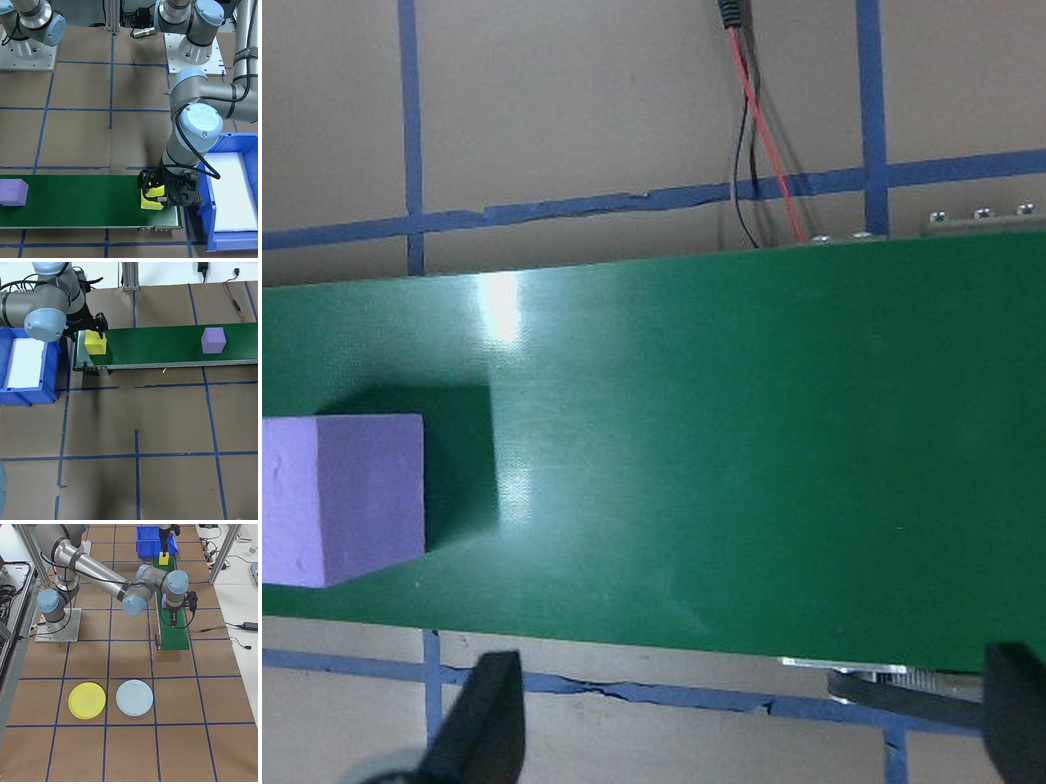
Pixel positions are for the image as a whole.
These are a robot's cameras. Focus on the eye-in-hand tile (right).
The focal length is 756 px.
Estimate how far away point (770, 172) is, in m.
0.347
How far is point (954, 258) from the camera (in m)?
0.259
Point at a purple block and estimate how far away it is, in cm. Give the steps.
Position in the image: (308, 499)
Edge pixels: (305, 417), (308, 588)
Apparent size = √((308 − 305)² + (588 − 417)²) = 171 px
Actual size ≈ 6.3 cm
Distance from the camera = focal length × actual size / apparent size = 756 × 6.3 / 171 = 27.9 cm
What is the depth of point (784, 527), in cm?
27.8
